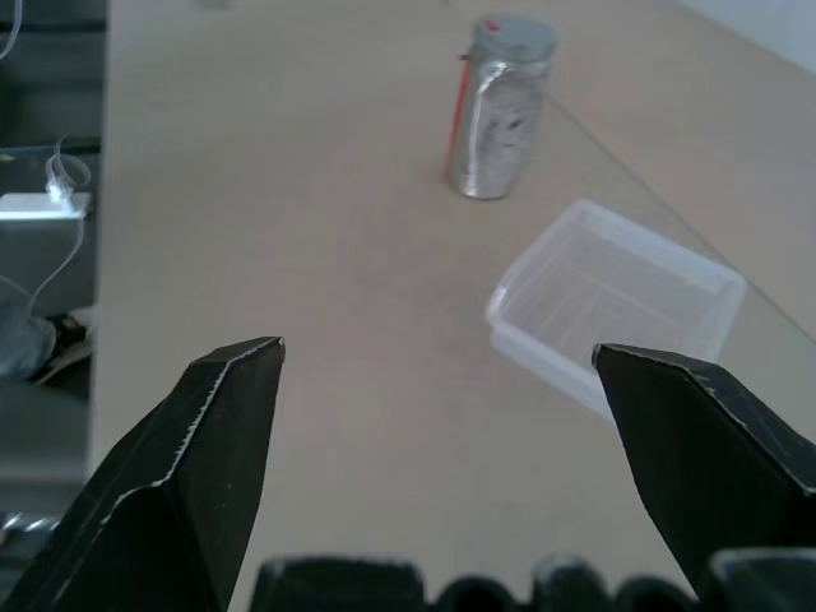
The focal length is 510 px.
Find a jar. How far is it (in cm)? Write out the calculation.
Position in the image: (496, 115)
Edges: (456, 98), (538, 116)
Apparent size = sqrt((538 - 456)^2 + (116 - 98)^2) = 84 px
True size ≈ 5.6 cm
Depth = focal length * true size / apparent size = 510 * 5.6 / 84 = 34.0 cm
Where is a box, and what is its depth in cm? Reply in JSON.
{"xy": [619, 306], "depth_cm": 30.5}
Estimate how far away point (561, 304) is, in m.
0.304
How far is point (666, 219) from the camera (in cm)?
38.9
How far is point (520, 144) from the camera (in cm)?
34.3
